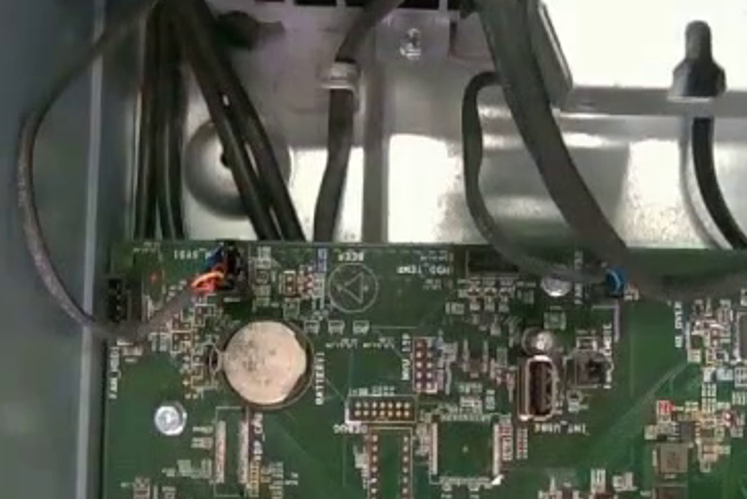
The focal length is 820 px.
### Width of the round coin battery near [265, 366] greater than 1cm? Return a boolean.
True

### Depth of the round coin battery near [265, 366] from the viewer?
Approximately 0.196m.

